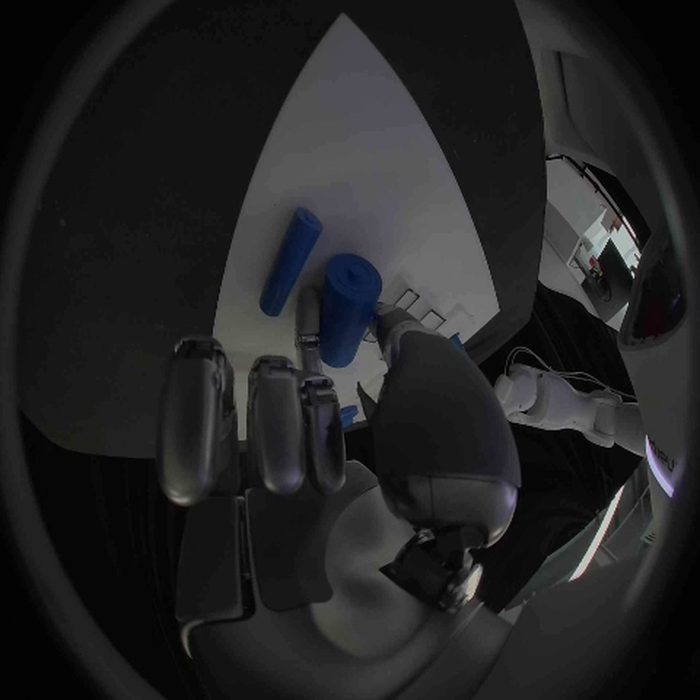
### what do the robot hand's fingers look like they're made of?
dark metal and plastic

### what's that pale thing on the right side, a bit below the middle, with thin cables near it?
it looks like part of another robot arm or hand.

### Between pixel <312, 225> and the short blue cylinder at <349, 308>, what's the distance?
Pixel <312, 225> and the short blue cylinder at <349, 308> sit about 38 mm from each other.

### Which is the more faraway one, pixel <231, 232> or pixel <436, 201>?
In this photo, of pixel <231, 232> and pixel <436, 201>, the more distant one is pixel <436, 201>.

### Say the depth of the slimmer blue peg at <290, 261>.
From the look of it, the slimmer blue peg at <290, 261> is 87 mm from the camera.

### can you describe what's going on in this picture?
a dark robotic hand is reaching over a white tabletop, with its thumb and a finger around a thick blue cylinder. a thinner blue cylinder lies nearby, and part of a pale robot arm shows off to the right. the view is dim and looks like it's through a fisheye lens.

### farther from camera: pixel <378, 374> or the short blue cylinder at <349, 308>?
Checking pixel <378, 374> against the short blue cylinder at <349, 308>, the farther from the camera turns out to be pixel <378, 374>.

